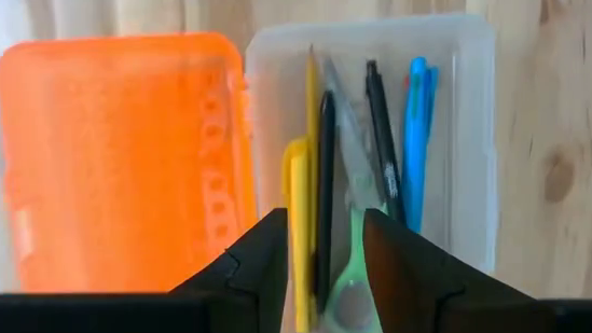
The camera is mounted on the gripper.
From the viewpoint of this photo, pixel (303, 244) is 0.224 meters away.
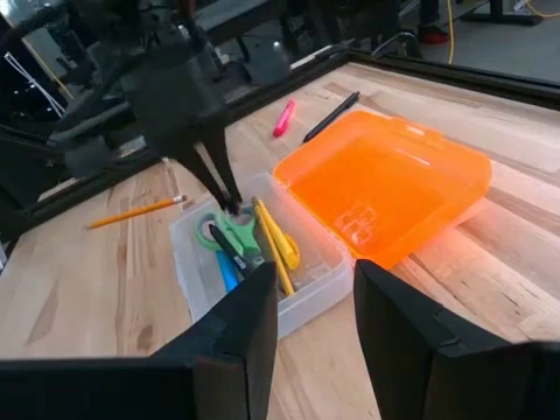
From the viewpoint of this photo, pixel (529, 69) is 2.204 meters away.
